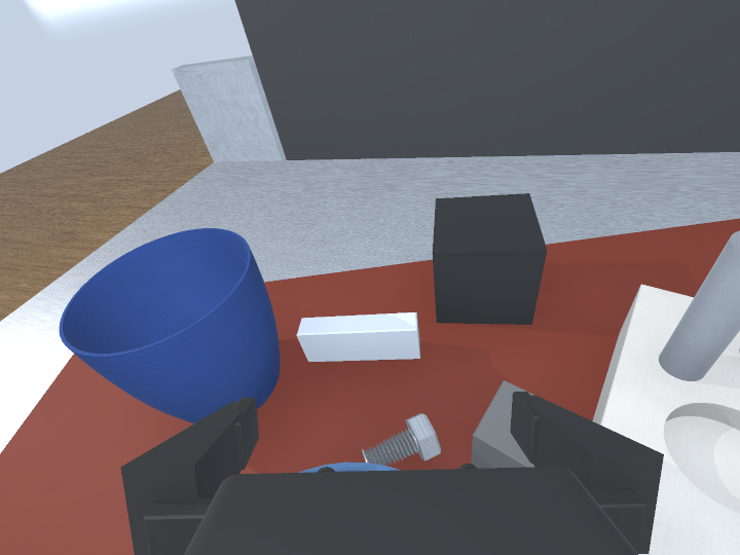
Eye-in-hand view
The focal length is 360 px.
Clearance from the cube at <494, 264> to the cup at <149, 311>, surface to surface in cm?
9.2 cm
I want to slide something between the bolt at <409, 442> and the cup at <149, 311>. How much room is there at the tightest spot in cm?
6.5 cm
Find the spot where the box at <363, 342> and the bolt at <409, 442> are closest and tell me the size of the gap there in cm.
4.0 cm
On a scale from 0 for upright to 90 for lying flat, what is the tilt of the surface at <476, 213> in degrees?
90 degrees
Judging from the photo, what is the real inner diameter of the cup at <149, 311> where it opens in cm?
8.5 cm
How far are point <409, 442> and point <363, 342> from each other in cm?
6.2 cm
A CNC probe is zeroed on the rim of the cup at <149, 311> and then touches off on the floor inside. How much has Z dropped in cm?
8.3 cm
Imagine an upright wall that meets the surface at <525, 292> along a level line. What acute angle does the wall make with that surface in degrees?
0 degrees
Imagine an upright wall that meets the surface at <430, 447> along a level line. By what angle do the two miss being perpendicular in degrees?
60 degrees
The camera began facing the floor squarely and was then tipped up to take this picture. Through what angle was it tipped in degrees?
49 degrees
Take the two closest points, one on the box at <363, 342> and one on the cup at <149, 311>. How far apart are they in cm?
1.1 cm
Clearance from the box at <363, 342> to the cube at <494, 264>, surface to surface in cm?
1.8 cm
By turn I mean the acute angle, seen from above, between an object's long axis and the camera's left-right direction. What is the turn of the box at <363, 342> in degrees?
5 degrees
